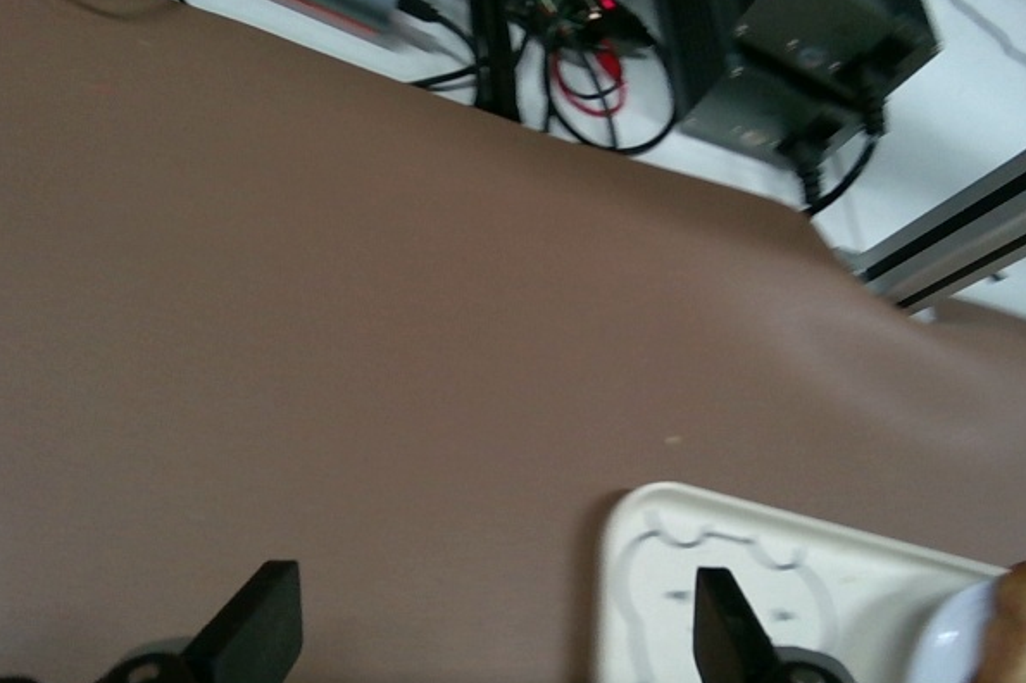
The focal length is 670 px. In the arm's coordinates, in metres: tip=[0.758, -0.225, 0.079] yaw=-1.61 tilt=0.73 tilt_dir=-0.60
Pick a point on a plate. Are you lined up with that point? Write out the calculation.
Plate: pixel (944, 661)
Where the gripper would land, going straight down: (409, 640)
Gap right in the image ≈ 0.253 m
Gap up in the image ≈ -0.003 m
Image right, in the arm's axes = (cos(yaw), sin(yaw)) = (cos(-1.61), sin(-1.61)) = (-0.039, -0.999)
Image up, in the arm's axes = (-sin(yaw), cos(yaw)) = (0.999, -0.039)
Move = gap right × image right + gap up × image up = 0.253 × (-0.039, -0.999) + (-0.003) × (0.999, -0.039) = (-0.013, -0.253) m
New position = tip + move = (0.758, -0.225) + (-0.013, -0.253) = (0.745, -0.478) m
Length of the move = √((-0.013)² + (-0.253)²) = 0.253 m
Lined up (within 0.02 m)? 0.253 ≥ 0.02, so no
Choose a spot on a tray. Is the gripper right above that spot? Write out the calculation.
Tray: pixel (849, 594)
Where the gripper would land, going straight down: (409, 640)
Gap right in the image ≈ 0.218 m
Gap up in the image ≈ 0.028 m
Image right, in the arm's axes = (cos(yaw), sin(yaw)) = (cos(-1.61), sin(-1.61)) = (-0.039, -0.999)
Image up, in the arm's axes = (-sin(yaw), cos(yaw)) = (0.999, -0.039)
Move = gap right × image right + gap up × image up = 0.218 × (-0.039, -0.999) + 0.028 × (0.999, -0.039) = (0.019, -0.219) m
New position = tip + move = (0.758, -0.225) + (0.019, -0.219) = (0.777, -0.444) m
Length of the move = √(0.019² + (-0.219)²) = 0.220 m
Lined up (within 0.02 m)? 0.220 ≥ 0.02, so no
